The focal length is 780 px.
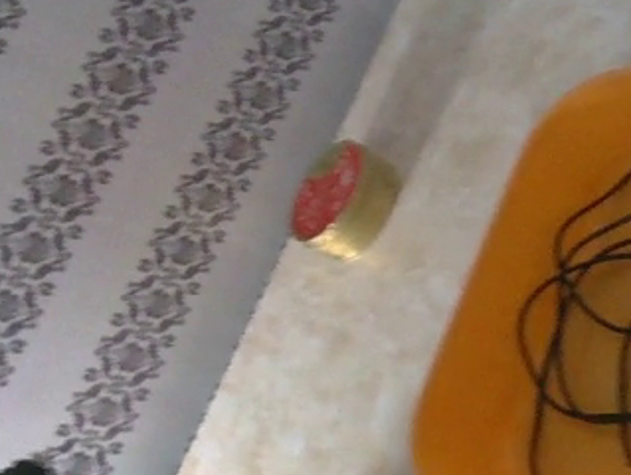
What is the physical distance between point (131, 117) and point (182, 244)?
0.440 feet

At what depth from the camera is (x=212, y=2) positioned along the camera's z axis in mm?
778

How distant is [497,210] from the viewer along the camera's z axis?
0.430 metres

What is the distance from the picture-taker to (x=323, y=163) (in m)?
0.692

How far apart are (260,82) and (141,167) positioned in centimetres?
15.3

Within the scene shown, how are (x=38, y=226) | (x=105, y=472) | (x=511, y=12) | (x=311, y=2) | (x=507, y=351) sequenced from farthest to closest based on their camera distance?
1. (x=311, y=2)
2. (x=105, y=472)
3. (x=38, y=226)
4. (x=511, y=12)
5. (x=507, y=351)

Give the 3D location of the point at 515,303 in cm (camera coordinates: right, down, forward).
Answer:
(11.1, 3.7, 43.2)

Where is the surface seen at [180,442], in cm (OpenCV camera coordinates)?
(-14.1, 21.4, 80.7)

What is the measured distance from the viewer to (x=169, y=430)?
0.799 meters

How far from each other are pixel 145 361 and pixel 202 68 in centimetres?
29.8

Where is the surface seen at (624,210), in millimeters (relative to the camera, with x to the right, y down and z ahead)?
(175, -15, 440)

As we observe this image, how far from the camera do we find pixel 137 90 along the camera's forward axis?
0.751 m

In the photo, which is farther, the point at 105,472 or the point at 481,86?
the point at 105,472

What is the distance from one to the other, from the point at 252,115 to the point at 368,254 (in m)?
0.244

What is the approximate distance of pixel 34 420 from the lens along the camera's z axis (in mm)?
735

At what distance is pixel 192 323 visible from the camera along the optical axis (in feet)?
2.627

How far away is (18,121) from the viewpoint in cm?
70.4

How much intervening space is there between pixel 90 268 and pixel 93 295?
0.090 ft

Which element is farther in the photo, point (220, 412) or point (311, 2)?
point (311, 2)

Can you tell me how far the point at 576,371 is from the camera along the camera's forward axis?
41.7 centimetres

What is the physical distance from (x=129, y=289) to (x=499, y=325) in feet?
1.453

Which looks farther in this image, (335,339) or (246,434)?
(246,434)

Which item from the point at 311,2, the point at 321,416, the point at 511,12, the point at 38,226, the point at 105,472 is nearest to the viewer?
the point at 321,416
